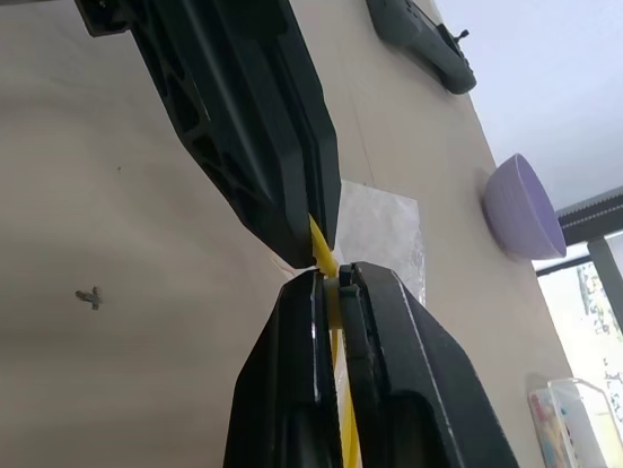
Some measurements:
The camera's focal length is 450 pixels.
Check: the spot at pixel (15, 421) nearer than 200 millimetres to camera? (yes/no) Yes.
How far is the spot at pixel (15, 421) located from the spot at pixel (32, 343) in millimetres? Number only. 19
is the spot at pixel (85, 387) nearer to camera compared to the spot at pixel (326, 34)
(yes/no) Yes.
